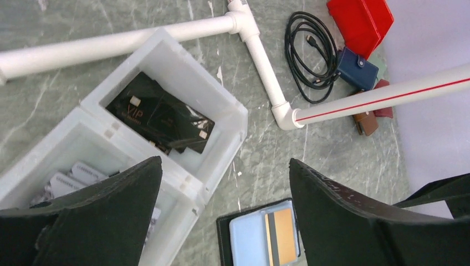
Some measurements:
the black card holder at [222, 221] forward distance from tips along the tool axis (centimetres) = 4.1
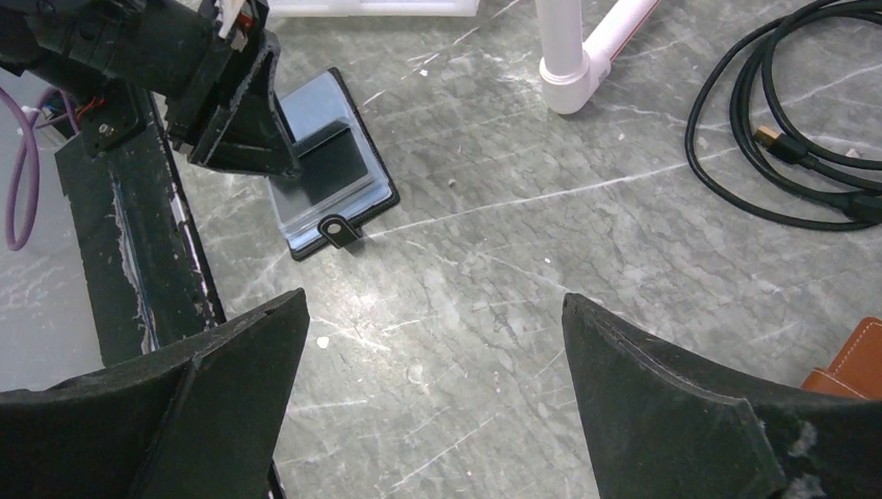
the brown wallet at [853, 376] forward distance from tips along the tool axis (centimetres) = 2.1
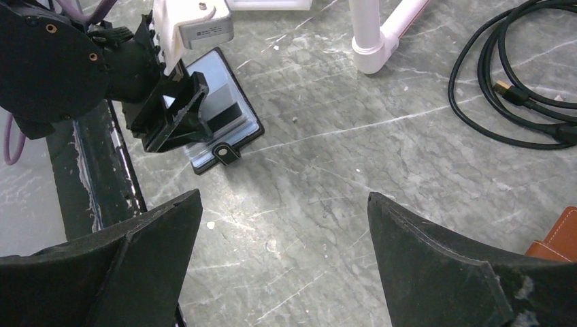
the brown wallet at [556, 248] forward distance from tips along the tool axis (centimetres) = 1.8
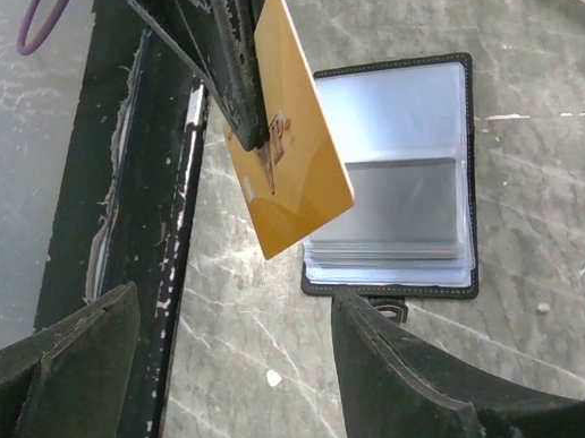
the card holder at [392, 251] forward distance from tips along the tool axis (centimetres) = 10.1
